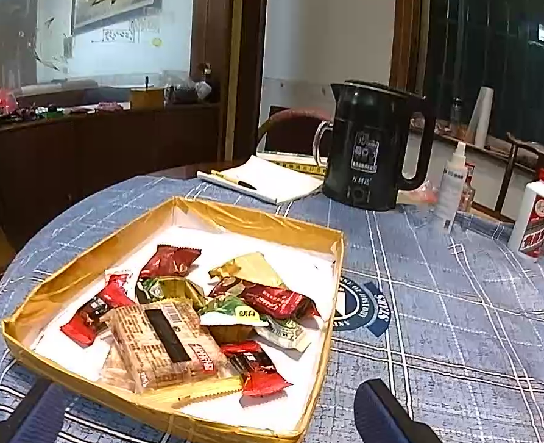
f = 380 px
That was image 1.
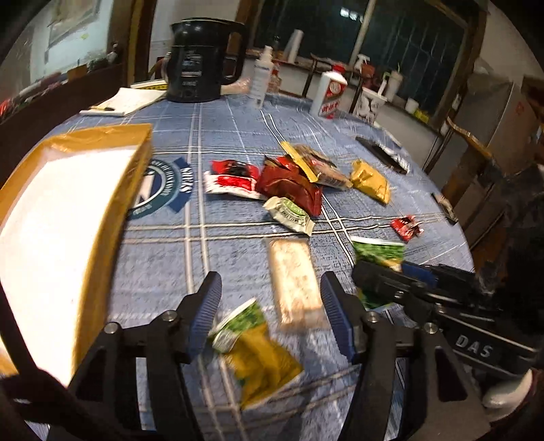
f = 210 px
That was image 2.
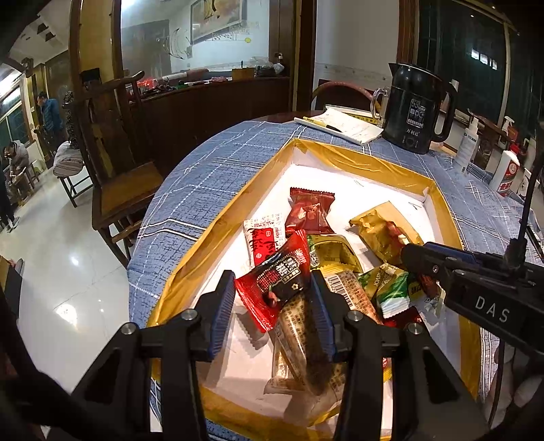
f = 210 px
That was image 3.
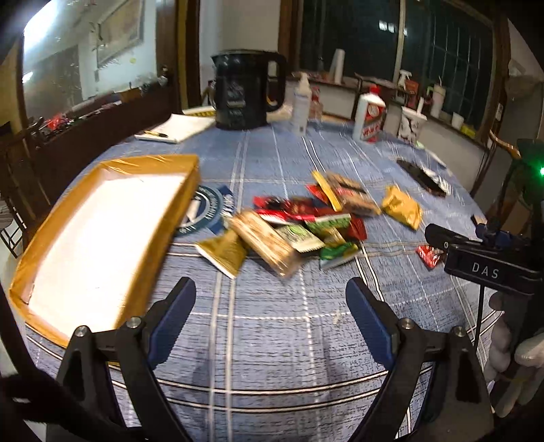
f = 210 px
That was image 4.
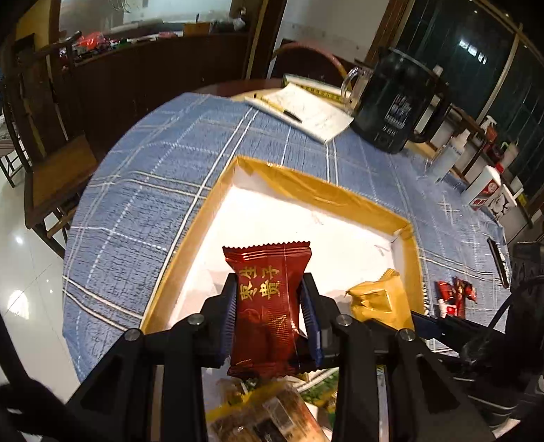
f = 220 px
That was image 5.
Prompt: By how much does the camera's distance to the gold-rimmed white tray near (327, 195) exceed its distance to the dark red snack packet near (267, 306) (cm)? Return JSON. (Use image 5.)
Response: {"value_cm": 13.6}

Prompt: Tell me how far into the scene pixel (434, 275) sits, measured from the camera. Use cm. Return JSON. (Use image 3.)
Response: {"value_cm": 9.7}

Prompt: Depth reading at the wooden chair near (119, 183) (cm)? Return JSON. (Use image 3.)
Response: {"value_cm": 81.2}

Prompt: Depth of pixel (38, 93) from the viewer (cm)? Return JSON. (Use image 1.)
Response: {"value_cm": 126.0}

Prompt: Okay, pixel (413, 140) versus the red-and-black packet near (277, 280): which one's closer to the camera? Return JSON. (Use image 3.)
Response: {"value": "red-and-black packet near (277, 280)"}

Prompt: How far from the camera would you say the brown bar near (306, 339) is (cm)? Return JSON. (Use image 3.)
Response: {"value_cm": 9.9}

